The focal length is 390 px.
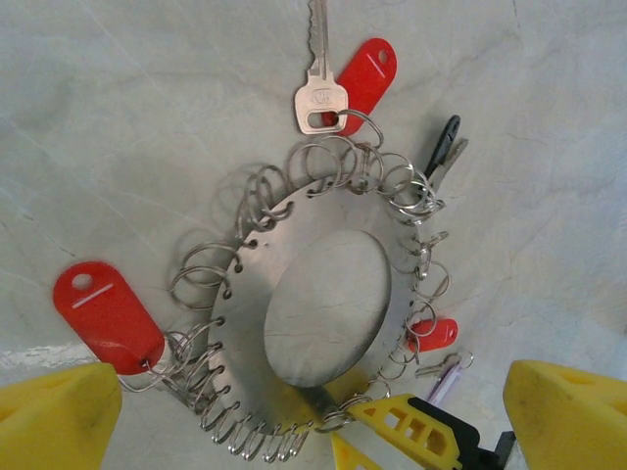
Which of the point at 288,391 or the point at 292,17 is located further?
the point at 288,391

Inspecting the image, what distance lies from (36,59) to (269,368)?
6.00 inches

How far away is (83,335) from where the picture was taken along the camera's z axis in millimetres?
132

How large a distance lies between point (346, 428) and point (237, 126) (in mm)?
197

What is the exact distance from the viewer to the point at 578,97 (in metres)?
0.302

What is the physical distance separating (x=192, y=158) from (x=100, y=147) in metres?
0.030

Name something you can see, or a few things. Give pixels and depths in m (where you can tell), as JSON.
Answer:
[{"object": "red tag", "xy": [364, 71], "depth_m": 0.169}, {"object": "dark key", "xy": [443, 147], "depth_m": 0.213}, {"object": "pale lilac key", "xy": [445, 384], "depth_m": 0.299}, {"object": "keyring", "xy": [246, 324]}, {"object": "silver key", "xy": [322, 103], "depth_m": 0.164}, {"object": "small red key", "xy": [432, 337], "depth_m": 0.266}]

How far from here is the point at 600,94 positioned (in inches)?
12.77

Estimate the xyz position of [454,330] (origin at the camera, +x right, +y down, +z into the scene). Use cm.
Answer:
(10.7, 6.9, 28.1)

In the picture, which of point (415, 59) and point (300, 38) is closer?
point (300, 38)

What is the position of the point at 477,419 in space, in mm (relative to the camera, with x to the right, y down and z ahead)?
(163, 177, 367)

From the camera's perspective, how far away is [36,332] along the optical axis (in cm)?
12.5

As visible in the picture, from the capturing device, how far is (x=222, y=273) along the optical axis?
16.0 centimetres

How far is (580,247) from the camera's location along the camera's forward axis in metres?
0.401

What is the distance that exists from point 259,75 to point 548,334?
42.7 cm

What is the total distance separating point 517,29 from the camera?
0.232 metres

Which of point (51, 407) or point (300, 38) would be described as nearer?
point (51, 407)

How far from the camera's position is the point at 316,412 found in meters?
0.219
